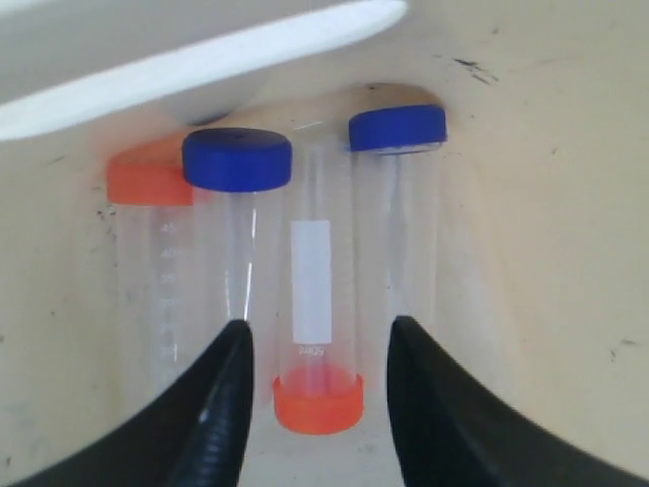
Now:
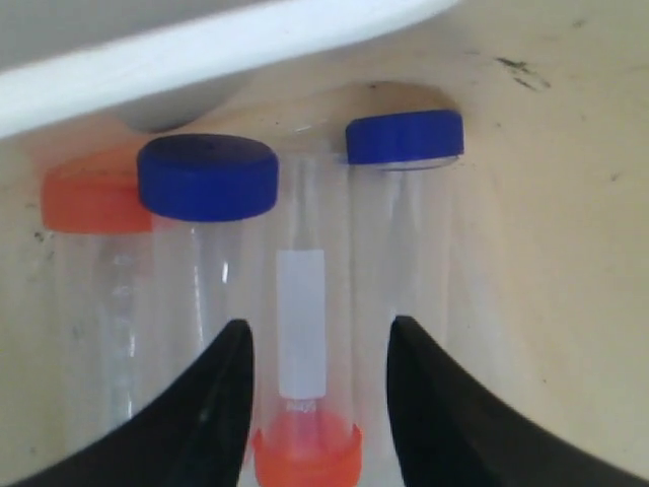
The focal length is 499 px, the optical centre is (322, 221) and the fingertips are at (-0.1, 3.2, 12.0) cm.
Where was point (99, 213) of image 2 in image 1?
[152, 189]
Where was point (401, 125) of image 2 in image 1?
[392, 117]
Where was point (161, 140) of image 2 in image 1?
[201, 132]
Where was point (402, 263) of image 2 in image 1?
[396, 234]
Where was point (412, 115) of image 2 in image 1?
[401, 109]
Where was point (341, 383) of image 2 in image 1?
[345, 337]
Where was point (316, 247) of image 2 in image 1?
[324, 218]
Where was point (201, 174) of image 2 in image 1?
[228, 154]
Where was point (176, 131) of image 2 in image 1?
[213, 125]
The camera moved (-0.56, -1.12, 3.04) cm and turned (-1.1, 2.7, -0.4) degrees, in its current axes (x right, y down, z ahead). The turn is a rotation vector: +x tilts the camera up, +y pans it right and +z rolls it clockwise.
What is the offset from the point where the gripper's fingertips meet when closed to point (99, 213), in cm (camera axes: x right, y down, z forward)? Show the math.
Same point in image 1: (152, 189)
Lens distortion: small
Without the rotation = (152, 189) rotated by (1.1, -2.7, 0.4) degrees = (125, 177)
Disparity in y = 177 − 213 = -36 px
Pixels from centre = 177 − 221 = -44 px
Depth = (focal length × move down − pixels from centre × move ahead) / disparity = (499 × (-1.12) − (-44) × 3.04) / (-36) = (-558.88 − (-133.76)) / (-36) = -425.12 / (-36) = 11.8 cm
Right of the camera = (x − centre x) × depth / focal length = (99 − 322) × 11.8 / 499 = -5.3 cm
Down from the camera = (y − centre y) × depth / focal length = (213 − 221) × 11.8 / 499 = -0.2 cm
From the fingertips = (right, down, depth) − fingertips = (-5.3, -0.2, 11.8) − (-0.1, 3.2, 12.0) = (-5.2, -3.4, -0.2) cm
Between the fingers? no
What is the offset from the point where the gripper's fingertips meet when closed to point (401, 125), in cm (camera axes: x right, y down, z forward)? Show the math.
Same point in image 1: (392, 117)
Lens distortion: small
Without the rotation = (392, 117) rotated by (1.1, -2.7, 0.4) degrees = (369, 108)
Disparity in x = 369 − 401 = -32 px
Pixels from centre = 369 − 322 = 47 px
Depth = (focal length × move right − pixels from centre × move ahead) / disparity = (499 × (-0.56) − 47 × 3.04) / (-32) = (-279.44 − 142.88) / (-32) = -422.32 / (-32) = 13.2 cm
Right of the camera = (x − centre x) × depth / focal length = (401 − 322) × 13.2 / 499 = 2.1 cm
Down from the camera = (y − centre y) × depth / focal length = (125 − 221) × 13.2 / 499 = -2.5 cm
From the fingertips = (right, down, depth) − fingertips = (2.1, -2.5, 13.2) − (-0.1, 3.2, 12.0) = (2.2, -5.7, 1.2) cm
Between the fingers? no
